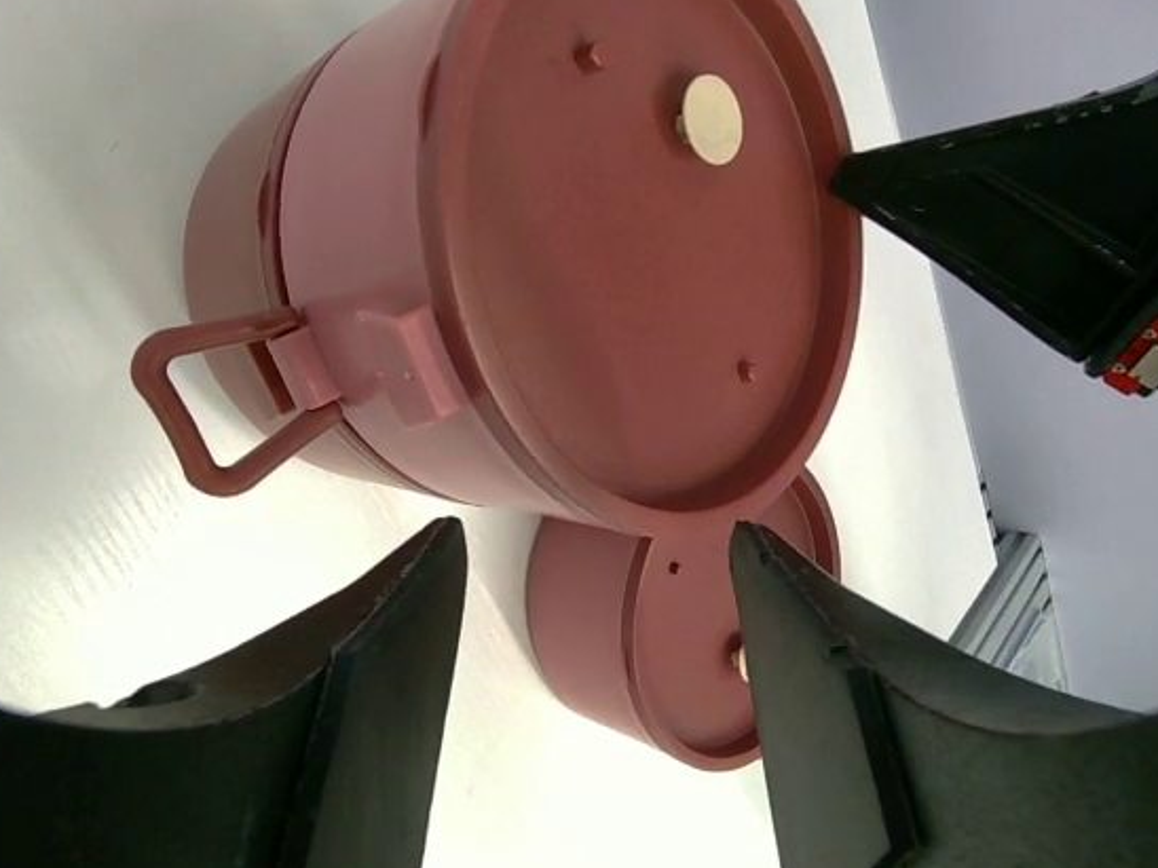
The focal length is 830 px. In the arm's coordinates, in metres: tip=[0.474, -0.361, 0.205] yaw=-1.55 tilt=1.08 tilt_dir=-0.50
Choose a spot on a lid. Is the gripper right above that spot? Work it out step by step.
Lid: pixel (645, 252)
Where the gripper would land: (245, 482)
Offset right in the picture ≈ 0.032 m
Offset up in the picture ≈ 0.060 m
Picture right, in the arm's axes = (cos(yaw), sin(yaw)) = (cos(-1.55), sin(-1.55)) = (0.021, -1.000)
Picture up, in the arm's axes = (-sin(yaw), cos(yaw)) = (1.000, 0.021)
Move = offset right × picture right + offset up × picture up = 0.032 × (0.021, -1.000) + 0.060 × (1.000, 0.021) = (0.061, -0.031) m
Goal = tip + move = (0.474, -0.361) + (0.061, -0.031) = (0.535, -0.392) m
Length of the move = √(0.061² + (-0.031)²) = 0.068 m
Lined up (within 0.02 m)? 0.068 ≥ 0.02, so no
